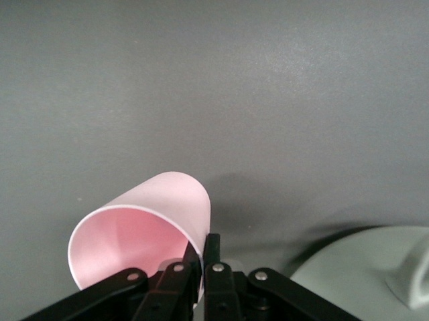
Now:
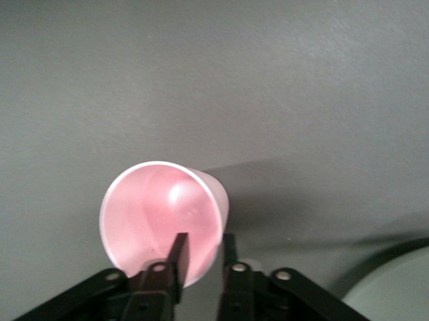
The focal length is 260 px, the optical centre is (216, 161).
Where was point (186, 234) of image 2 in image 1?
moved
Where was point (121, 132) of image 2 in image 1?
[104, 125]
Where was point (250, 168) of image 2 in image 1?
[219, 164]
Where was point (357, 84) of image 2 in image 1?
[310, 98]
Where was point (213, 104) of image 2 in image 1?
[189, 106]
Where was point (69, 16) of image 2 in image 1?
[60, 15]
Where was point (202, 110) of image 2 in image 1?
[179, 110]
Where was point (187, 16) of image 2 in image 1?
[171, 27]
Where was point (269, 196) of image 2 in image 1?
[234, 189]
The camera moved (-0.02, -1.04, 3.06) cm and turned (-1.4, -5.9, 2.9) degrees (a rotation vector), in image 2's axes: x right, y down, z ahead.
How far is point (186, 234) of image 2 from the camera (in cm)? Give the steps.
Same point in image 1: it moved, so can't triangulate
Depth by eye ≈ 16.3 cm
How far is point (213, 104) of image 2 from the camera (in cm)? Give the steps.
Same point in image 1: (189, 106)
Lens distortion: small
With the camera's turn undone = (189, 106) rotated by (1.4, 5.9, -2.9) degrees = (213, 100)
Parallax in y = 100 - 104 = -4 px, too small to triangulate
Depth by eye ≈ 22.2 cm
